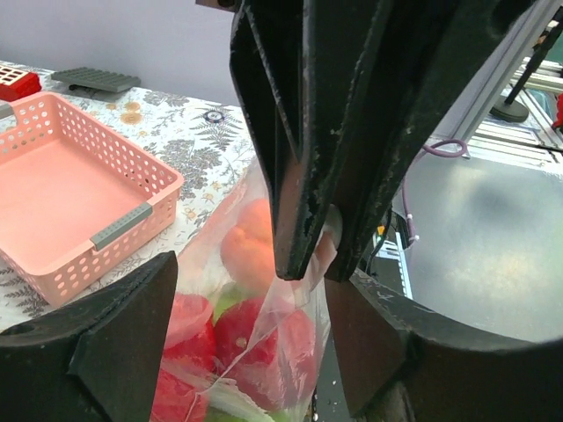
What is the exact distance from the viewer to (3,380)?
1.87 inches

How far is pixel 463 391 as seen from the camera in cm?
5.4

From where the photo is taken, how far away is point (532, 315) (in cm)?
53.7

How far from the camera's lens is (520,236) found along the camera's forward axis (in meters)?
0.653

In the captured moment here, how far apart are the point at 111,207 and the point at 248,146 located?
10.65 inches

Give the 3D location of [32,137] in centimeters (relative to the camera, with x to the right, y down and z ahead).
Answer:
(-38.9, -11.5, 56.3)

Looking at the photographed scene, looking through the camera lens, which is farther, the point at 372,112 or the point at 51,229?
the point at 51,229

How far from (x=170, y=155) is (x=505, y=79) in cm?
62.9

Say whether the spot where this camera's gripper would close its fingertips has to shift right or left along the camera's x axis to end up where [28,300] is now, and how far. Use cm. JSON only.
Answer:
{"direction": "left", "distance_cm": 27.7}

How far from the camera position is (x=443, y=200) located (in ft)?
2.232

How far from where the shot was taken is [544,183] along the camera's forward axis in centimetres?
78.0

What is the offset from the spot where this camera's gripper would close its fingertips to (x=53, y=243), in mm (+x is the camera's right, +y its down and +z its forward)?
(-281, 21, 316)

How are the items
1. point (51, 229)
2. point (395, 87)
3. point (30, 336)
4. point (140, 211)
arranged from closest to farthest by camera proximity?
point (30, 336), point (395, 87), point (140, 211), point (51, 229)

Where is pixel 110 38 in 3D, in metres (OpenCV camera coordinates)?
(-0.346, -0.349, 0.739)

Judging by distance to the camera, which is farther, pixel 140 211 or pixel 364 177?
pixel 140 211

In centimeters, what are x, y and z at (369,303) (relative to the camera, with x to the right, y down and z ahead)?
(2.2, 2.3, 9.6)

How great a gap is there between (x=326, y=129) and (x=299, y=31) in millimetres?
39

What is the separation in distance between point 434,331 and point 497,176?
79.7cm

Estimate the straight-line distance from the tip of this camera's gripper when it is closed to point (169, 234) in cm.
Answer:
39.3

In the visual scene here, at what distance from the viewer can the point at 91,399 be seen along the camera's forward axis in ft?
0.233

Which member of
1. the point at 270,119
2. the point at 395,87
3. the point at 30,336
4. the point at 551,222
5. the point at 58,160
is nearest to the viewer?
the point at 30,336

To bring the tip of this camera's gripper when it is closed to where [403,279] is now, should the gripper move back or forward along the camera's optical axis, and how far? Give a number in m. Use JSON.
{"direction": "forward", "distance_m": 0.387}

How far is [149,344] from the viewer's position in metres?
0.110

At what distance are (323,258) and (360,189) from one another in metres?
0.023

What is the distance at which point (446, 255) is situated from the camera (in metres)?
0.586

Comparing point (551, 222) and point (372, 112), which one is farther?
point (551, 222)

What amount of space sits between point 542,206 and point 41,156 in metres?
0.873
